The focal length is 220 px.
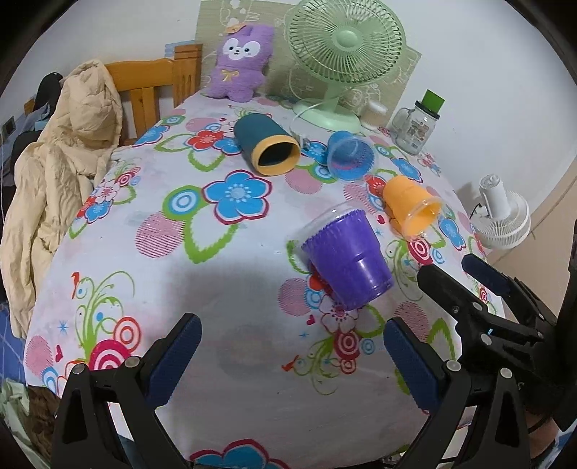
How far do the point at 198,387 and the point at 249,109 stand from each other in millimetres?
506

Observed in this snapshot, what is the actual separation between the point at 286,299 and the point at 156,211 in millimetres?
176

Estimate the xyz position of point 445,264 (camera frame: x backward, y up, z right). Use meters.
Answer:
(-0.279, -0.020, 0.235)

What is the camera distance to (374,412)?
15.4cm

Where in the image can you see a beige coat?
(61, 173)

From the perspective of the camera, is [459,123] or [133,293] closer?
[133,293]

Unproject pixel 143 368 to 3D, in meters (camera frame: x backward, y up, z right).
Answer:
(-0.061, -0.044, -0.055)

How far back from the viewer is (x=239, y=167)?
0.289 metres

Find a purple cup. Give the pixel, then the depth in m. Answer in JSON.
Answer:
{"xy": [345, 261], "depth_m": 0.175}

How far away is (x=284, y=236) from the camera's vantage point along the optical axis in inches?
9.42

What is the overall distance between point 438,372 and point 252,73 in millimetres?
577

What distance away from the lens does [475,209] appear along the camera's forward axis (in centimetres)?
59.1

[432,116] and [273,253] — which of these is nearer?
[273,253]

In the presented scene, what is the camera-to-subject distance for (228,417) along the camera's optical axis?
0.435 ft

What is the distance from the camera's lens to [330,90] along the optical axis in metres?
0.402

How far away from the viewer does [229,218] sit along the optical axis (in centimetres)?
23.6

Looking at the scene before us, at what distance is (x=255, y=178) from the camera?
0.282 metres

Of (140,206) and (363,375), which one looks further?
(140,206)

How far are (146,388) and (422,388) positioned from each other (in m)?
0.103
